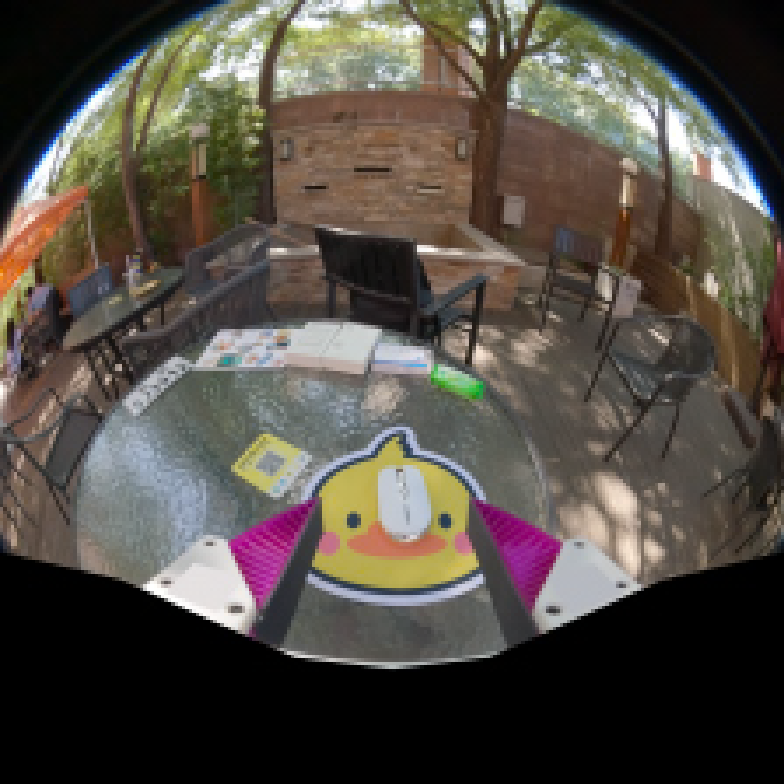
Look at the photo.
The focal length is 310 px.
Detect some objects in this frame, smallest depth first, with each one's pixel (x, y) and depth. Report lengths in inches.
yellow duck mouse pad: [355, 558]; 11.5 in
white computer mouse: [404, 509]; 12.4 in
yellow QR code card: [271, 463]; 15.0 in
green package: [467, 386]; 19.6 in
open book: [348, 348]; 21.8 in
sticker sheet: [232, 348]; 23.2 in
black outdoor chair: [239, 302]; 33.8 in
black outdoor chair: [386, 281]; 39.2 in
black outdoor chair: [243, 246]; 79.1 in
black outdoor chair: [575, 264]; 126.7 in

